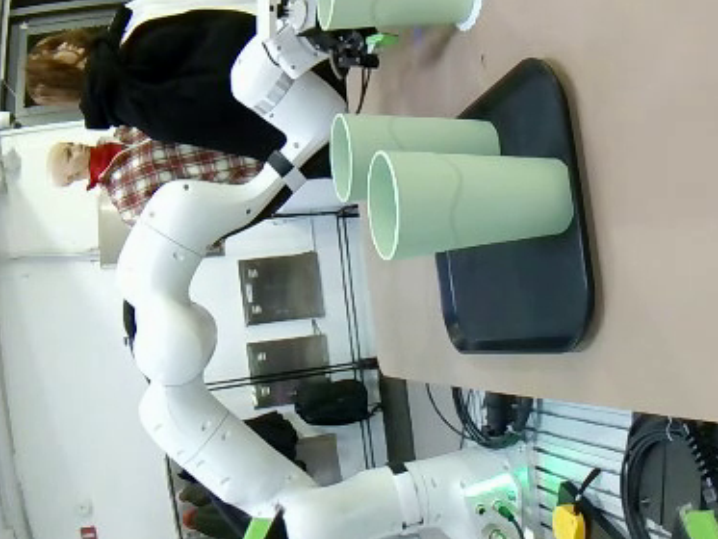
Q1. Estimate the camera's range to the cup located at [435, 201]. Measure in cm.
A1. roughly 51.3 cm

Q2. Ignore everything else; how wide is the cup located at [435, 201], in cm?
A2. roughly 7.2 cm

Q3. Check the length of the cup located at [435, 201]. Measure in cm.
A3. roughly 17.1 cm

